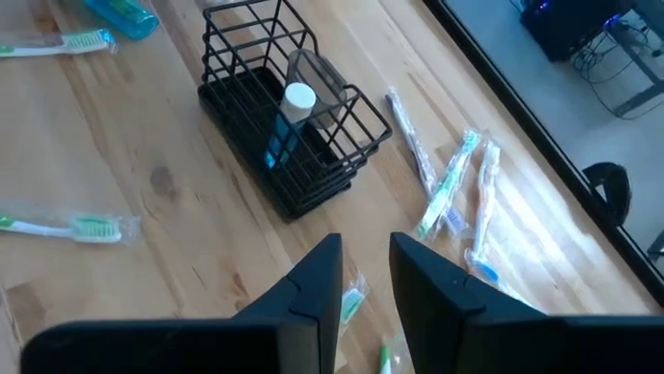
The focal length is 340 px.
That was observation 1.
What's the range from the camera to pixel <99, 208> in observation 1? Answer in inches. 10.0
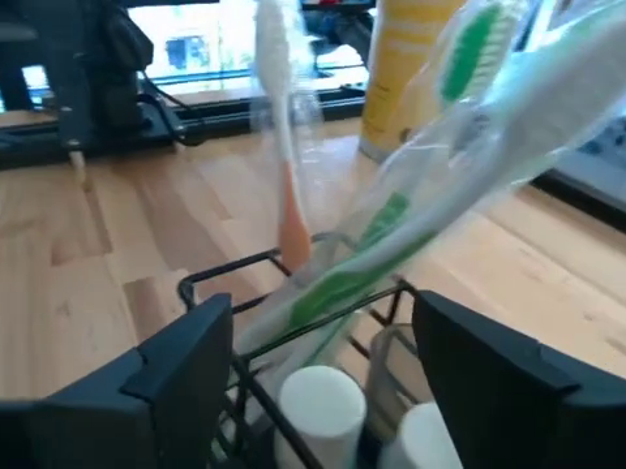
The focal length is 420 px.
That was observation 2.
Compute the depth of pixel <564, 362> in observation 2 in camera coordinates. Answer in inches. 2.7
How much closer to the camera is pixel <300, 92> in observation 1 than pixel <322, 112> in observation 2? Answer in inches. 12.7
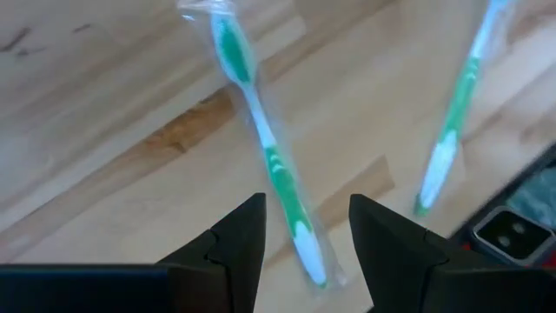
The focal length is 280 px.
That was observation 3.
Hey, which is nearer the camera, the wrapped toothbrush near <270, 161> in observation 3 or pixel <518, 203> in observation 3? wrapped toothbrush near <270, 161> in observation 3
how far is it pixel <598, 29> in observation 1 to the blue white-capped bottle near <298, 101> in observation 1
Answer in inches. 117.0
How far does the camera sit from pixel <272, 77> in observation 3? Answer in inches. 5.4
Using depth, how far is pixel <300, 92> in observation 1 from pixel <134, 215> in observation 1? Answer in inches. 6.3
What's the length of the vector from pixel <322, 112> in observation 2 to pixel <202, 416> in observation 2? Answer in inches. 20.7
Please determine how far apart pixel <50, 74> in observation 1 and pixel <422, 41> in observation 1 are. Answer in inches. 17.5
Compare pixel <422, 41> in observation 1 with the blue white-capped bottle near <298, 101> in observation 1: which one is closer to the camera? blue white-capped bottle near <298, 101> in observation 1
